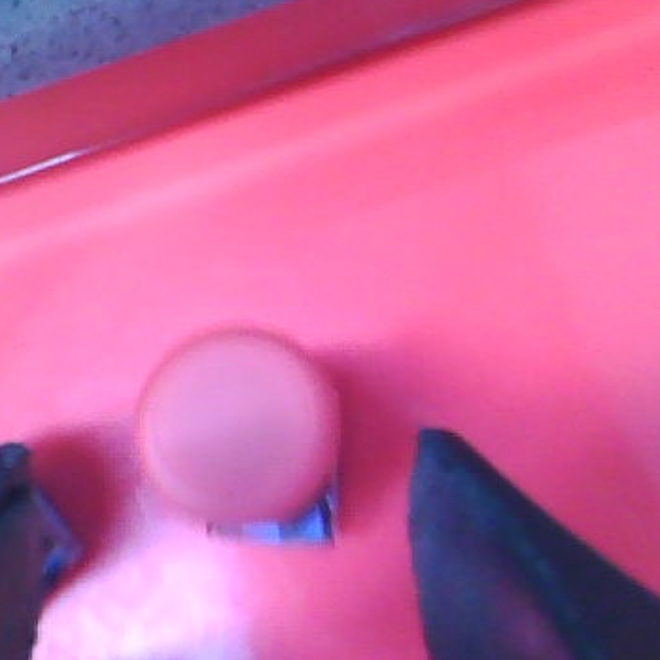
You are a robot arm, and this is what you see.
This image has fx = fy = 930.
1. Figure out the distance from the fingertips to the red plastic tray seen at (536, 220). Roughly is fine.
16 cm
